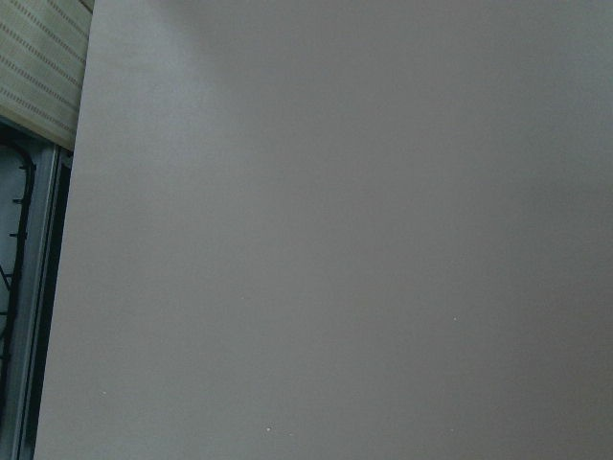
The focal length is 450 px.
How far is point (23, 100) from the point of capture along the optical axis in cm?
46.8

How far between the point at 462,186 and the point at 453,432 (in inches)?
8.90

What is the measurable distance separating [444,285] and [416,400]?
108 millimetres

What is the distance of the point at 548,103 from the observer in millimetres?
432

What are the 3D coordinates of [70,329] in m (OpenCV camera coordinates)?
(-0.248, 0.101, 0.467)

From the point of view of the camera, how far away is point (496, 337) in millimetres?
404

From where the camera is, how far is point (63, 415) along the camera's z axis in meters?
0.453

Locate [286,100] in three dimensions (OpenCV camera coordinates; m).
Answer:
(-0.021, -0.140, 0.471)

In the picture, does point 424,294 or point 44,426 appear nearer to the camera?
point 424,294

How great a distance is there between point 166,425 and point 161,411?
0.047ft

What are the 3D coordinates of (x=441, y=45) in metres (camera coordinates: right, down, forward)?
(0.138, -0.192, 0.458)

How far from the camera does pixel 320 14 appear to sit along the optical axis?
1.584 feet

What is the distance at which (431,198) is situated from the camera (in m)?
0.432

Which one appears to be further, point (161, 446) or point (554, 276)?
point (161, 446)

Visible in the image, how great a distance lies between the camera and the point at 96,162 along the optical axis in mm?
494

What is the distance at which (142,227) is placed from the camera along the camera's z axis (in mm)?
472

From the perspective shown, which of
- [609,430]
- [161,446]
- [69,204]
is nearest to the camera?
[609,430]

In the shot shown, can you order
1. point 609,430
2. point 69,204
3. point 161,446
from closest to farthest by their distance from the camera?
point 609,430 → point 161,446 → point 69,204

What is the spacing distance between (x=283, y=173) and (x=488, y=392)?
0.924 feet

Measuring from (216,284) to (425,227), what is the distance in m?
0.214

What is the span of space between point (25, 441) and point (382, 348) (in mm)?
399

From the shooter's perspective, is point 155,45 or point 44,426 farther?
point 155,45

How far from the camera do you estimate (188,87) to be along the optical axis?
49.1cm
